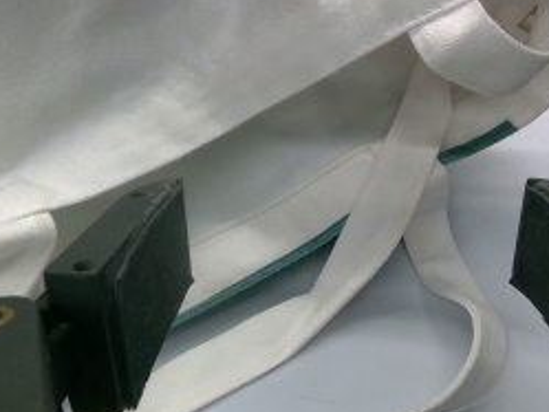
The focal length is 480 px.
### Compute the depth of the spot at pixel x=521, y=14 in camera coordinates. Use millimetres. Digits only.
162

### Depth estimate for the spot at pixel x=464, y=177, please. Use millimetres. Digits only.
267

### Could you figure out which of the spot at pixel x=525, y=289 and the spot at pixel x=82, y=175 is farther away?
spot at pixel x=82, y=175

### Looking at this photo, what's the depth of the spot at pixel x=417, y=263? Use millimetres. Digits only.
222

